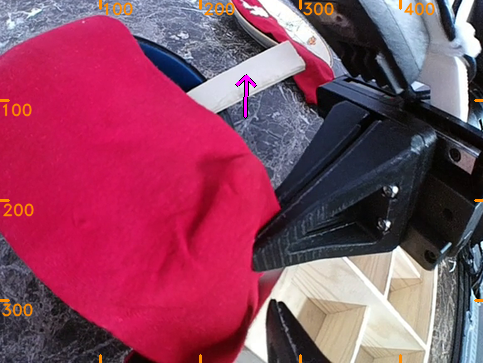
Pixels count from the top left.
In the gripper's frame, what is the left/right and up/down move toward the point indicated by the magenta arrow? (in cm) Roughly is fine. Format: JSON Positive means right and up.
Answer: {"right_cm": 1, "up_cm": 7}
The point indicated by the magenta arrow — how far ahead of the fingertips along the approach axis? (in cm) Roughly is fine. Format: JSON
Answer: {"value_cm": 5}
